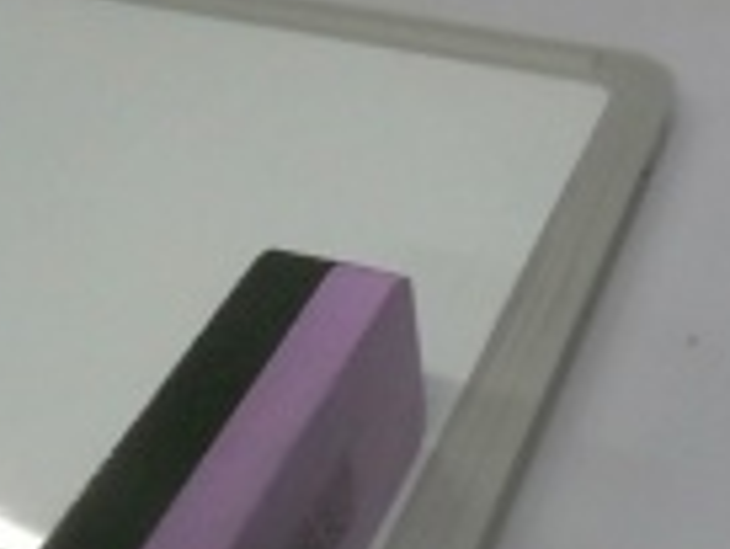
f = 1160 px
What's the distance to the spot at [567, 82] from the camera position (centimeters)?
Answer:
33.4 cm.
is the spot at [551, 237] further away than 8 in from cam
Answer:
Yes.
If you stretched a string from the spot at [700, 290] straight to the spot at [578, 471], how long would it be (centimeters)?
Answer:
6.3 cm.
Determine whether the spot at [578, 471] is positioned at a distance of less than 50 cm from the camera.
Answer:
Yes.
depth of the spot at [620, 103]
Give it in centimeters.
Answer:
32.4 cm.
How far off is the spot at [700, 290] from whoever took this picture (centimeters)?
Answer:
27.9 cm.
